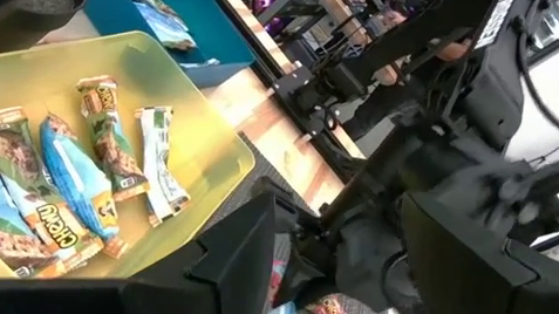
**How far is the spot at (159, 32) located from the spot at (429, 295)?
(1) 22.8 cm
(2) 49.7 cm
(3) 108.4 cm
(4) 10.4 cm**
2

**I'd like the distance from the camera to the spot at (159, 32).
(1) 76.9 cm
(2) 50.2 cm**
2

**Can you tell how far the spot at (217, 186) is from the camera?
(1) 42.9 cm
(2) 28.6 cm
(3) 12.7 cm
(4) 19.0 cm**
1

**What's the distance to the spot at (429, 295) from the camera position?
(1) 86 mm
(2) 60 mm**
1

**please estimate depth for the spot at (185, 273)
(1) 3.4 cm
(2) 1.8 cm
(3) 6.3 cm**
3

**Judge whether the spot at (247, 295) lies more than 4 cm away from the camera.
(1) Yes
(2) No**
1

